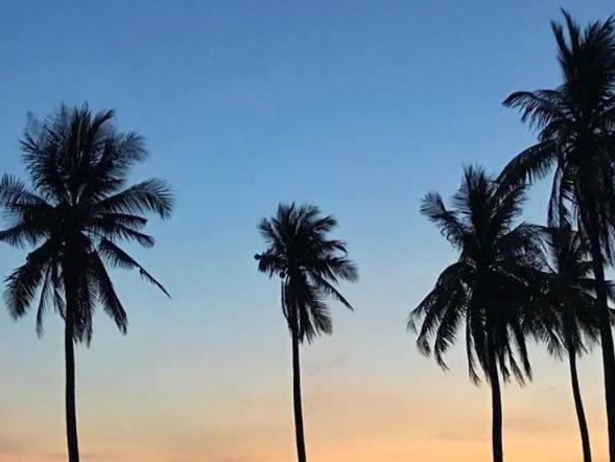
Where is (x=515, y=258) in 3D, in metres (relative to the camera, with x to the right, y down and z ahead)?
(6.06, 0.80, 29.50)

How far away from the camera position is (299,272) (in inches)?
1402

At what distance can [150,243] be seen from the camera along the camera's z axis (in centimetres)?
3576

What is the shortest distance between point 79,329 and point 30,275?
2.43m

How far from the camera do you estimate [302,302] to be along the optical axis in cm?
3563

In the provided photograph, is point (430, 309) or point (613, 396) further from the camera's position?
point (430, 309)

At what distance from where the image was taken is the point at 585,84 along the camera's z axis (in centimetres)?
2576

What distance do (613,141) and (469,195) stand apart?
6.36m

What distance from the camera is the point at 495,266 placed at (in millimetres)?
29607

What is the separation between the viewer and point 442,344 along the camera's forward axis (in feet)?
102

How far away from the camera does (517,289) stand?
95.7ft

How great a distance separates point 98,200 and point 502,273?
1419 cm

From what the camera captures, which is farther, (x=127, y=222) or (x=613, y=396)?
(x=127, y=222)

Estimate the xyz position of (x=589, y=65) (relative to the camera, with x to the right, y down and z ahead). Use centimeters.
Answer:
(712, -417, 2582)

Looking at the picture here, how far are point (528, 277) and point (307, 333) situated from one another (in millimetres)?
9381

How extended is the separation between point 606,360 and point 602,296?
6.06ft

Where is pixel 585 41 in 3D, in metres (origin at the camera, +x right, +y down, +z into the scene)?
(7.09, -4.82, 26.13)

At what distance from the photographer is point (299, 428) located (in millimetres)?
35099

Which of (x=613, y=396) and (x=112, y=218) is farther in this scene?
(x=112, y=218)

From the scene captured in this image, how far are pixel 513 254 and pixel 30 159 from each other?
1650cm

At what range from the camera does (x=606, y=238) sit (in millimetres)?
26263
